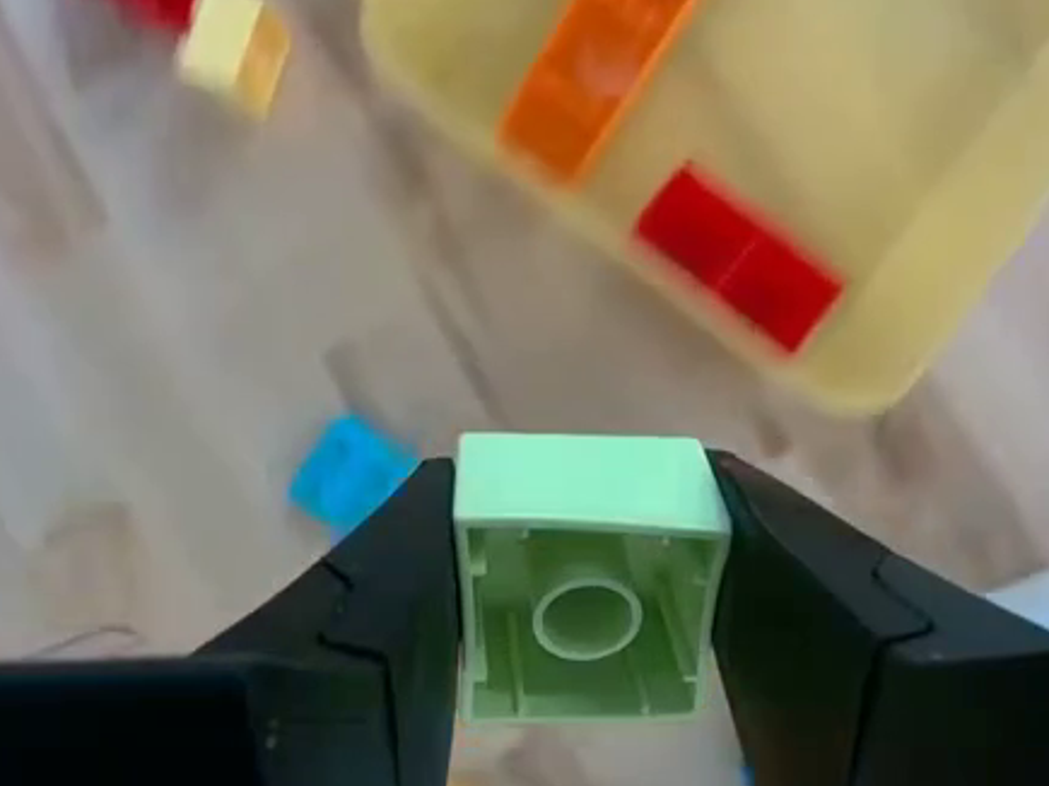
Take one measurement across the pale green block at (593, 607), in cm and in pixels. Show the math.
Physical span ≈ 3.5 cm
Endpoints: (589, 437), (597, 719)
Span in pixels = √((597 - 589)² + (719 - 437)²) = 282 px
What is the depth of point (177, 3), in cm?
27.4
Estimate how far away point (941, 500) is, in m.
0.278
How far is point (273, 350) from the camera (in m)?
0.284
